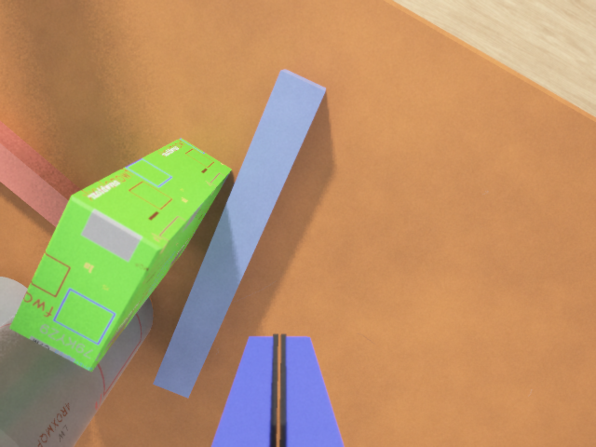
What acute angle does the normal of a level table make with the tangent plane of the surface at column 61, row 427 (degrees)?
0
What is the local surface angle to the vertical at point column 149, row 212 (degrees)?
0
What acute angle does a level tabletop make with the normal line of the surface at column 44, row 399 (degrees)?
0
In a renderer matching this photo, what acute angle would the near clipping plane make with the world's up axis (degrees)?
70
